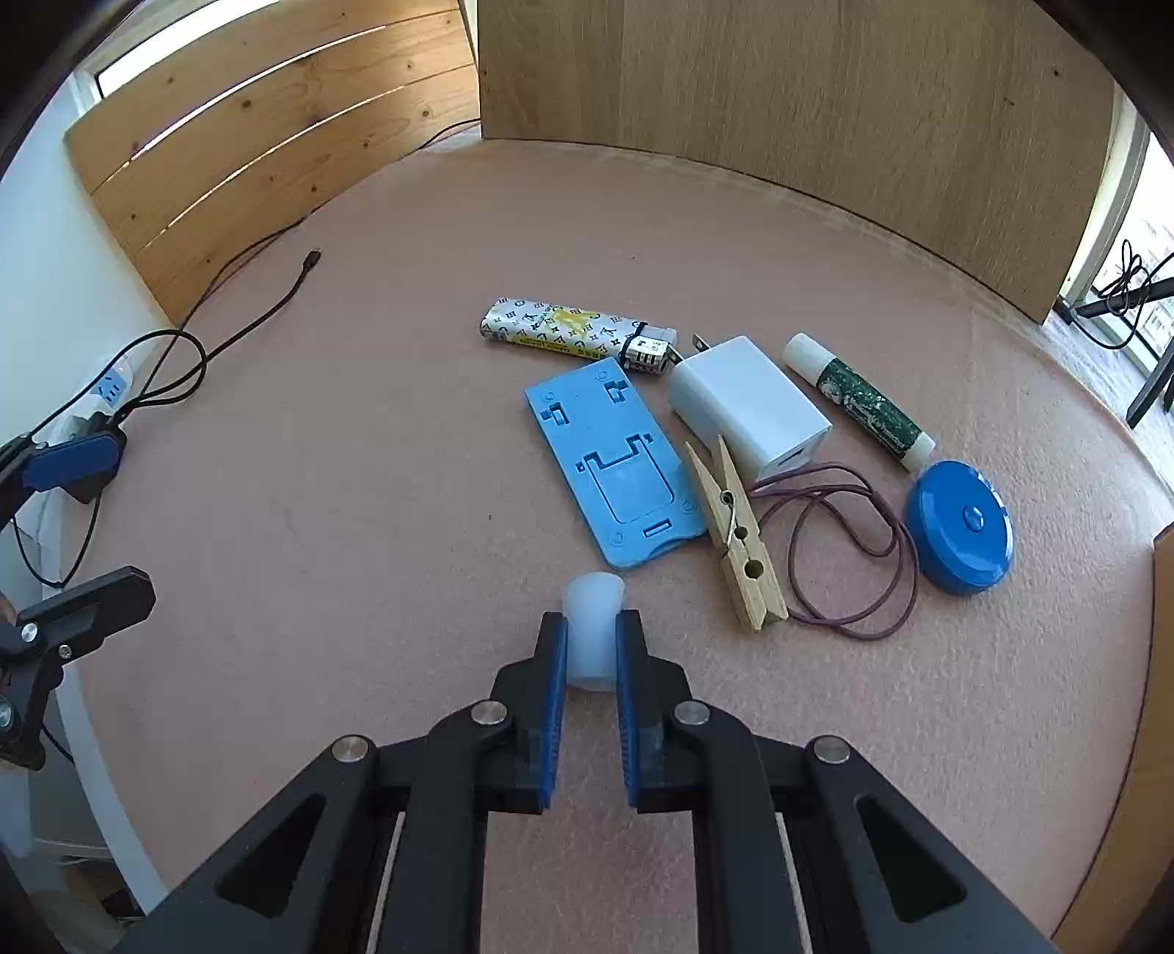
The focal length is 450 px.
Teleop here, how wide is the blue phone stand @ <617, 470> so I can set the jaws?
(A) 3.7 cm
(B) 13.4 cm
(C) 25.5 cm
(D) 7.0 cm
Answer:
A
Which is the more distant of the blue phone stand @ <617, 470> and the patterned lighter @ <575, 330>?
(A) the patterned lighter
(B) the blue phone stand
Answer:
A
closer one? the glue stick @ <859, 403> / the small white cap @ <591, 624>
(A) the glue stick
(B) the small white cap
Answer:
B
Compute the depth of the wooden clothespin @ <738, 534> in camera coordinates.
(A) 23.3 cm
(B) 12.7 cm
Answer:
B
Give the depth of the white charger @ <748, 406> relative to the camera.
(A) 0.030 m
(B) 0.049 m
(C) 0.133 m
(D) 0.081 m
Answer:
C
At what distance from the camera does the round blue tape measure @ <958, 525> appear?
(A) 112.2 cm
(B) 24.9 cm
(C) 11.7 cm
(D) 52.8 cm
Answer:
C
